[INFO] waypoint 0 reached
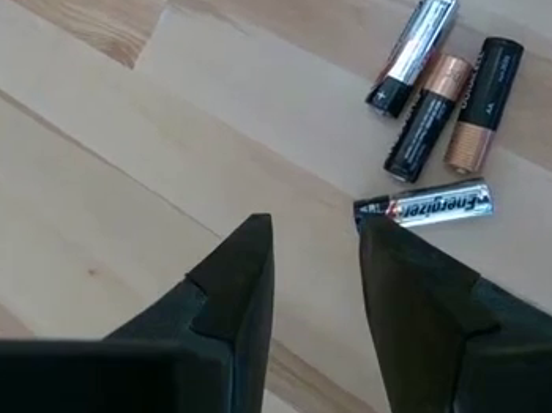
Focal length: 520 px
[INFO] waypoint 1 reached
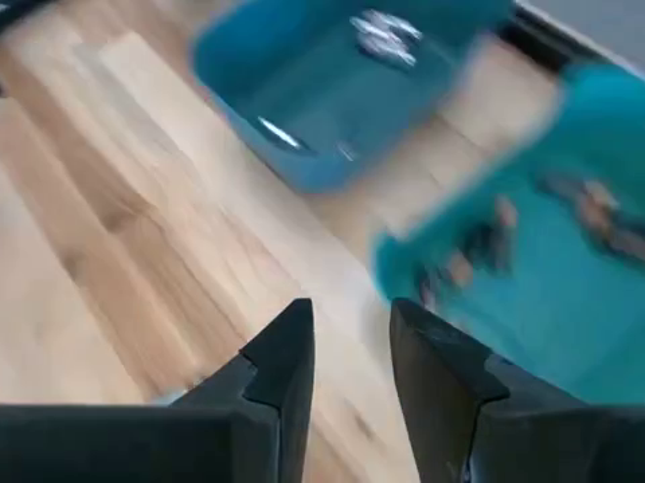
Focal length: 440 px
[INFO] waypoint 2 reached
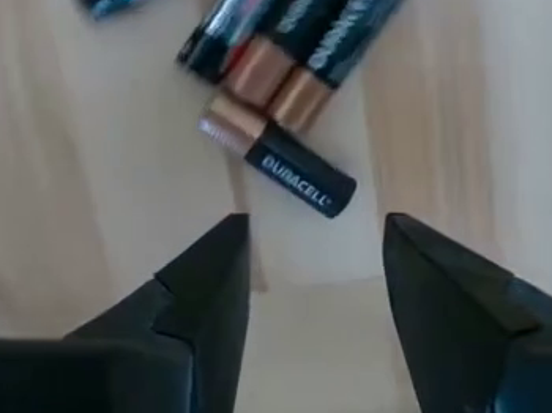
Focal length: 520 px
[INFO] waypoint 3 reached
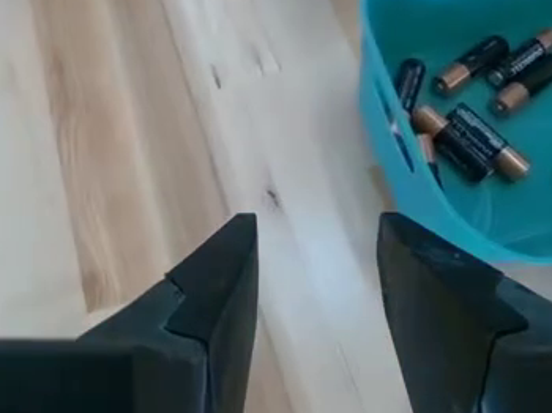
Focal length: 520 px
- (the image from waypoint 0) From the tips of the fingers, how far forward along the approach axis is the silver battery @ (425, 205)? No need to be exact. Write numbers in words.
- three inches
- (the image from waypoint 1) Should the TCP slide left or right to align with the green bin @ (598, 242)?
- right
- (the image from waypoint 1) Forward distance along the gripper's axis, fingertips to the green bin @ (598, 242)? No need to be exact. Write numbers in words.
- seven inches
